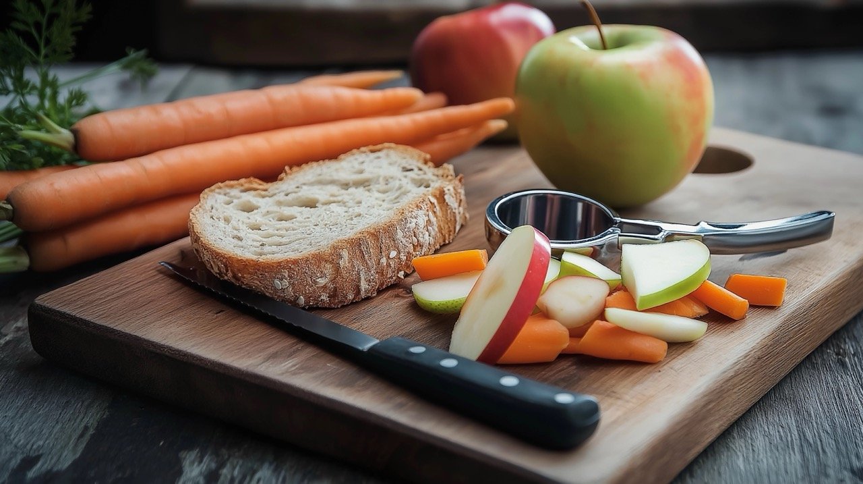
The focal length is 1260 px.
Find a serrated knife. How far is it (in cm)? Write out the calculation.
Position in the image: (435, 372)
Edge pixels: (162, 264), (590, 434)
Apparent size = sqrt((590 - 162)^2 + (434 - 264)^2) = 461 px
Actual size: about 14.1 cm
Distance = focal length * actual size / apparent size = 1260 * 14.1 / 461 = 38.5 cm
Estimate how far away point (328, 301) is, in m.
0.458
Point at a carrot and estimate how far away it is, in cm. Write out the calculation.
Position in the image: (221, 163)
Edge pixels: (0, 208), (511, 101)
Apparent size = sqrt((511 - 0)^2 + (208 - 101)^2) = 522 px
Actual size: about 22.0 cm
Distance = focal length * actual size / apparent size = 1260 * 22.0 / 522 = 53.1 cm
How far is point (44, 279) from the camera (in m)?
0.518
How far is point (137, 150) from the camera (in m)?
0.527
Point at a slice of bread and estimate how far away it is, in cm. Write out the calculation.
Position in the image: (329, 225)
Edge pixels: (194, 248), (464, 201)
Apparent size = sqrt((464 - 194)^2 + (248 - 201)^2) = 274 px
Actual size: about 10.6 cm
Distance = focal length * actual size / apparent size = 1260 * 10.6 / 274 = 48.7 cm
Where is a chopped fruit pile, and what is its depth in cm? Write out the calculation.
Position in the image: (581, 298)
Edge pixels: (418, 301), (783, 296)
Apparent size = sqrt((783 - 418)^2 + (301 - 296)^2) = 365 px
Actual size: about 12.3 cm
Distance = focal length * actual size / apparent size = 1260 * 12.3 / 365 = 42.5 cm
